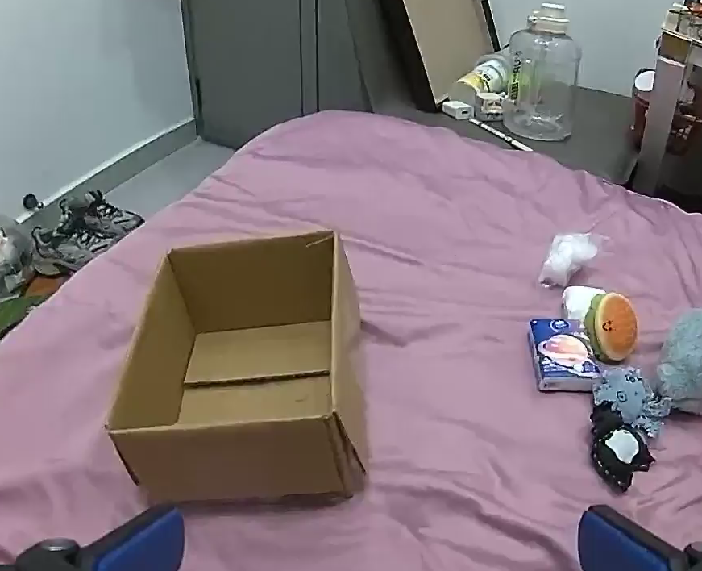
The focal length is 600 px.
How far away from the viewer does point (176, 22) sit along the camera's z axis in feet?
5.566

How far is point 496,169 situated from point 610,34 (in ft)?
1.972

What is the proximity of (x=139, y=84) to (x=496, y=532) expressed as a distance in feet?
5.561

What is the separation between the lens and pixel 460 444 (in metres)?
0.434

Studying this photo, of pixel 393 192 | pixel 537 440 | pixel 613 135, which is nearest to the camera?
pixel 537 440

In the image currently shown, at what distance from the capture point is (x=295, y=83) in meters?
1.635

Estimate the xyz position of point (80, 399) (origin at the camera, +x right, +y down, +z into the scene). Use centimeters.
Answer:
(-24.5, 9.6, 49.5)

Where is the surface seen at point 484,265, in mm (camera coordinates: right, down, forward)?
(140, -22, 622)

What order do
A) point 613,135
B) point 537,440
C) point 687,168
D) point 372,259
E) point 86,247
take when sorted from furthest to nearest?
1. point 86,247
2. point 687,168
3. point 613,135
4. point 372,259
5. point 537,440

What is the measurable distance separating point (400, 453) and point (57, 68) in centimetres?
147.2

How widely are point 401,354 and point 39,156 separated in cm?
137.1

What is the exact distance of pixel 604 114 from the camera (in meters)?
1.041

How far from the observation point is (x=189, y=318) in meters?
0.545

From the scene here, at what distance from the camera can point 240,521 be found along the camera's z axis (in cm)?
39.9

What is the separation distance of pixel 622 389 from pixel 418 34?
0.767 meters

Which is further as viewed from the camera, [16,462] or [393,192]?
[393,192]

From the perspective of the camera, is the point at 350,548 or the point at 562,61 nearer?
the point at 350,548

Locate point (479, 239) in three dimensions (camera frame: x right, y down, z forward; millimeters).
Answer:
(141, -53, 658)

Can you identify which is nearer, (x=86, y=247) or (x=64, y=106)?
(x=86, y=247)

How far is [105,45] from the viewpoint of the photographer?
1.514 m

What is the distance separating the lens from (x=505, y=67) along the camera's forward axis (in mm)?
1091

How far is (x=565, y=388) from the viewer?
466 mm

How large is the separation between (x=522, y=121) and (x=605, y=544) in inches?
36.46
